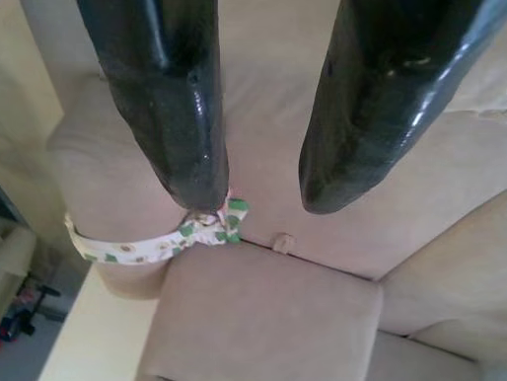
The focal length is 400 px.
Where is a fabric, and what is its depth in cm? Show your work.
Location: (259, 328)
Edge pixels: (161, 297), (368, 361)
Apparent span = sqrt((368 - 161)^2 + (361 - 297)^2) = 217 px
Actual span: about 56.7 cm
Distance = focal length * actual span / apparent span = 400 * 56.7 / 217 = 104.5 cm
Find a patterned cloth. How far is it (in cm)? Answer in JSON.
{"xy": [209, 229], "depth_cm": 99.0}
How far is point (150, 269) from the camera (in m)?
1.03
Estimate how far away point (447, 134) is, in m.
0.63
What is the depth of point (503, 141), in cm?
61.9
